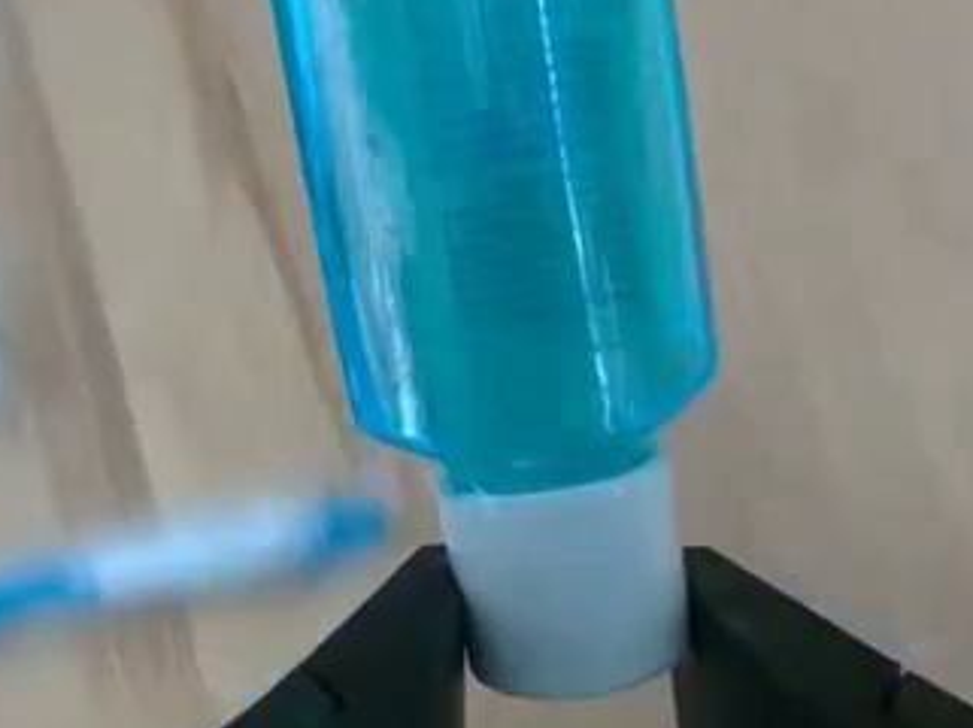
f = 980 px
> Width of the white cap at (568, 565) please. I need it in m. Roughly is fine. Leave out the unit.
0.02
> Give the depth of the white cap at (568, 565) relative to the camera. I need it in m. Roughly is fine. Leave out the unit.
0.08
